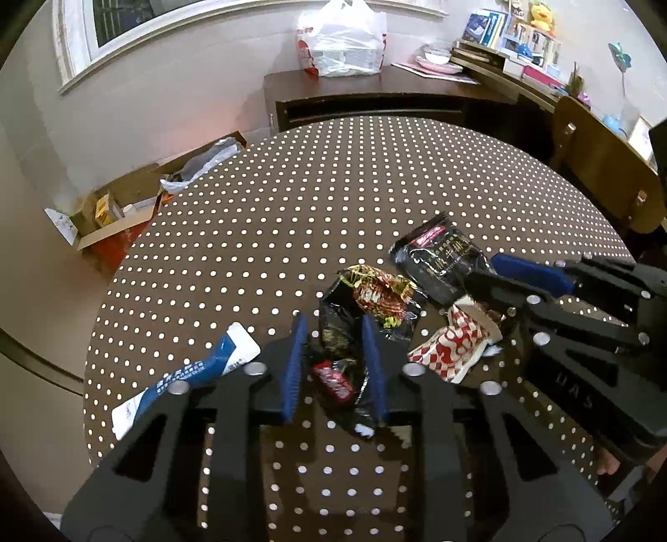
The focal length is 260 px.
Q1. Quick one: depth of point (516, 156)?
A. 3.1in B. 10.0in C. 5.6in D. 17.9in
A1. B. 10.0in

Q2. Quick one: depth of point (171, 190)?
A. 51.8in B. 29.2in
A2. B. 29.2in

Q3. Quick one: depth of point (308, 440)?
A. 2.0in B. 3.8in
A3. B. 3.8in

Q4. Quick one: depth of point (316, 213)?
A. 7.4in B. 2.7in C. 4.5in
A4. A. 7.4in

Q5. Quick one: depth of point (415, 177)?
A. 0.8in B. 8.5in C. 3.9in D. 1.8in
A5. B. 8.5in

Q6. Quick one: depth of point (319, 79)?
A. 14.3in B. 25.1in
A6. B. 25.1in

